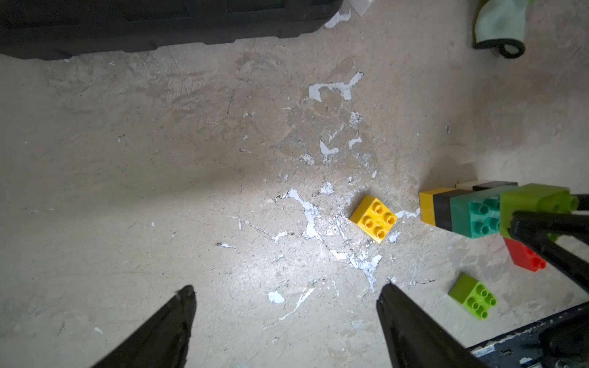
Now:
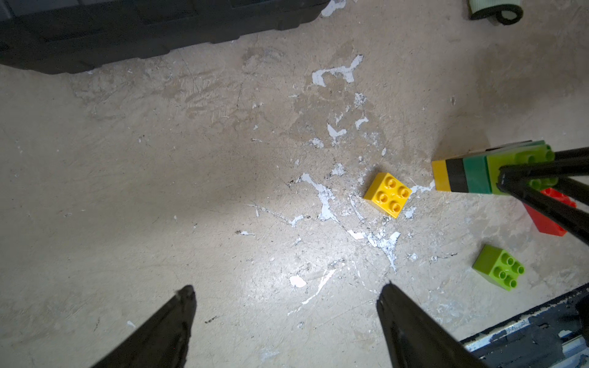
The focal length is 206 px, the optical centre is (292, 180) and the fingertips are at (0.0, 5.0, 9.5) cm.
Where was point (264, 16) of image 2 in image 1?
[262, 24]
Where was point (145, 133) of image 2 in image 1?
[125, 132]
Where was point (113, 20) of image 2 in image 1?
[92, 13]
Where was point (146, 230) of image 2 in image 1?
[120, 235]
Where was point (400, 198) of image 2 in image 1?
[385, 224]
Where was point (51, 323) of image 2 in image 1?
[11, 325]
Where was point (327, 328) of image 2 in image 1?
[301, 345]
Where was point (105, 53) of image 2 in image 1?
[83, 43]
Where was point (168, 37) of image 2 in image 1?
[156, 35]
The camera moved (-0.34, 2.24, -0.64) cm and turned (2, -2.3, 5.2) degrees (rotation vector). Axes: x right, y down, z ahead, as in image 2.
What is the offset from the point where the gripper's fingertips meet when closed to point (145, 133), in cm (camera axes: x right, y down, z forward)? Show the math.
Match in image 1: (125, 132)
Lens distortion: small
Corrected for the turn = (125, 132) rotated by (-2, 2.3, -5.2) degrees = (136, 155)
Parallax in y = 155 - 133 = 22 px
Pixels from centre = 155 - 180 = -25 px
Depth = (focal length * move down - pixels from centre * move ahead) / parallax = (206 * 2.24 - (-25) * (-0.64)) / 22 = (461.44 - 16) / 22 = 445.44 / 22 = 20.2 cm
Right of the camera: about -14.4 cm
Down from the camera: about -4.3 cm
From the fingertips = (right, down, depth) - fingertips = (-14.4, -4.3, 20.2) - (0.0, 5.0, 9.5) = (-14.4, -9.3, 10.7) cm
Between the fingers? no
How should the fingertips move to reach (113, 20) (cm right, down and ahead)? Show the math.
Match in image 1: (92, 13)
Lens distortion: small
Corrected for the turn = (92, 13) rotated by (-2, 2.3, -5.2) degrees = (99, 48)
Parallax in y = 48 - 20 = 28 px
Pixels from centre = 48 - 180 = -132 px
Depth = (focal length * move down - pixels from centre * move ahead) / parallax = (206 * 2.24 - (-132) * (-0.64)) / 28 = (461.44 - 84.48) / 28 = 376.96 / 28 = 13.5 cm
Right of the camera: about -11.7 cm
Down from the camera: about -9.9 cm
From the fingertips = (right, down, depth) - fingertips = (-11.7, -9.9, 13.5) - (0.0, 5.0, 9.5) = (-11.7, -14.9, 4.0) cm
Between the fingers? no
